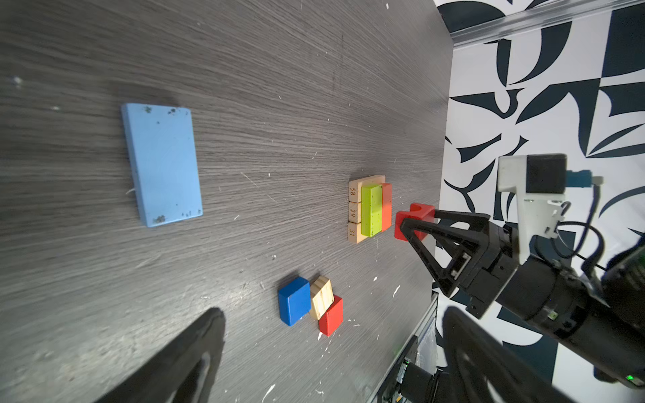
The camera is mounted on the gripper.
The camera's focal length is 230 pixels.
width of the blue cube at 294,297 (cm)? Answer: 3.2
How far is the blue cube at 294,297 from me, looking through this camera (cm)? Answer: 20.9
Estimate how far from the lens the red cube at 330,321 is. Report lengths in cm. Answer: 26.0
